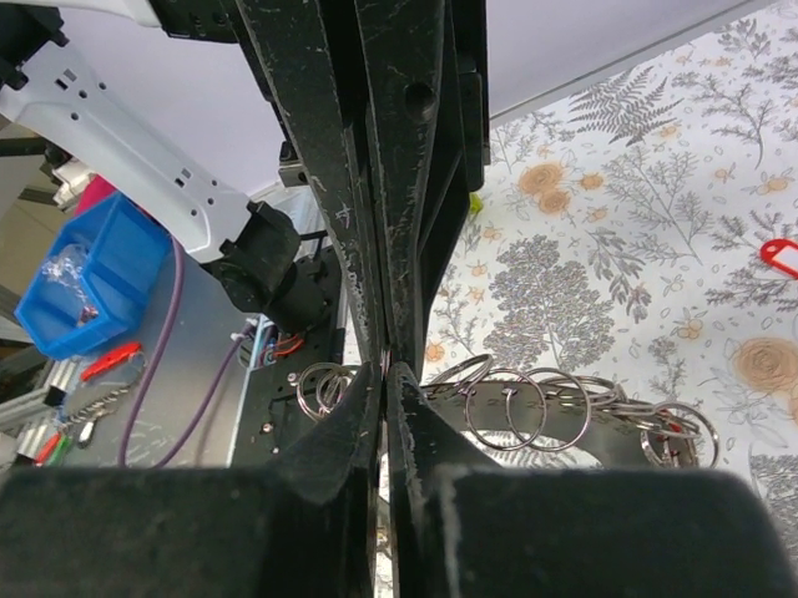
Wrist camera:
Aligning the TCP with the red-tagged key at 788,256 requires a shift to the right.
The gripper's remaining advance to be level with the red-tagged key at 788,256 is 18 centimeters.
